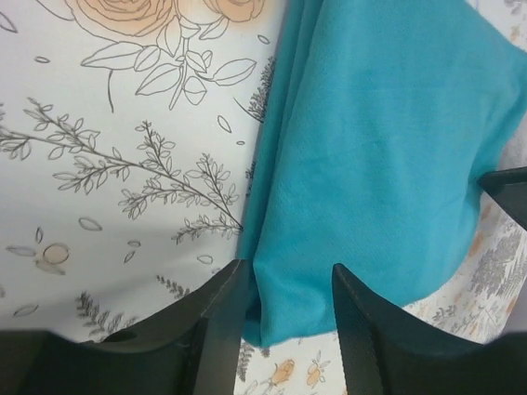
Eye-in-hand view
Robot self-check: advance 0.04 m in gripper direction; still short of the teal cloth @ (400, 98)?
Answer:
yes
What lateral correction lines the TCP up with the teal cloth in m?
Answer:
0.053 m right
